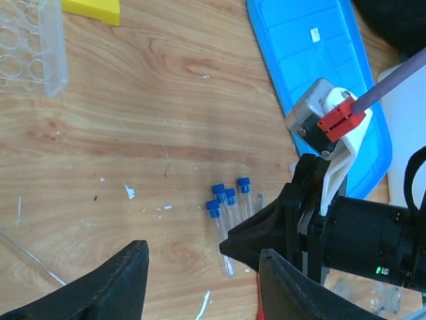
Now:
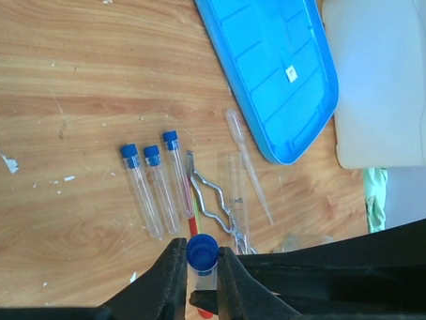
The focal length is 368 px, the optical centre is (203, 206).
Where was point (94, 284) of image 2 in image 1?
[177, 295]
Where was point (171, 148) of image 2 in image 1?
[243, 191]
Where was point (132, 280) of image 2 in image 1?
[206, 297]
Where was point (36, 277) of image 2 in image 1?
hidden
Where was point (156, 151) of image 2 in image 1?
[233, 193]
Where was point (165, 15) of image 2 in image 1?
[247, 86]
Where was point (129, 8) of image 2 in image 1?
[221, 82]
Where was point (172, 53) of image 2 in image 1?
[250, 116]
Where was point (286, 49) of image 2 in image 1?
hidden
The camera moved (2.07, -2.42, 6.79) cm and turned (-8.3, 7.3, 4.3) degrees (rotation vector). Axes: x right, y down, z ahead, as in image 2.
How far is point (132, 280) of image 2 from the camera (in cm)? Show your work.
Match in image 1: (206, 297)
Lens distortion: small
Corrected for the turn = (206, 297) rotated by (8.3, -7.3, -4.3) degrees = (164, 244)
Parallax in y = 244 − 280 = -36 px
Pixels from centre = 244 − 206 = 38 px
Depth = (focal length × move down − pixels from centre × move ahead) ÷ parallax = (368 × (-2.42) − 38 × 6.79) ÷ (-36) = (-890.56 − 258.02) ÷ (-36) = -1148.58 ÷ (-36) = 31.9 cm
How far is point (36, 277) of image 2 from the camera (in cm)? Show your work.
Match in image 1: hidden, so can't triangulate
Depth by eye ≈ 25.5 cm
